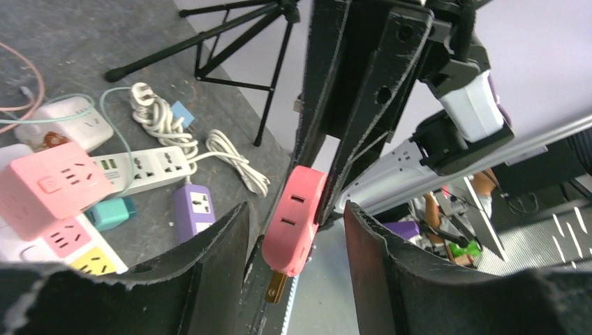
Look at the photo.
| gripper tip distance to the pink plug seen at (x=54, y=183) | 23.3cm. |
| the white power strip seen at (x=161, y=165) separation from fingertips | 34.1cm. |
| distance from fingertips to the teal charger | 28.2cm. |
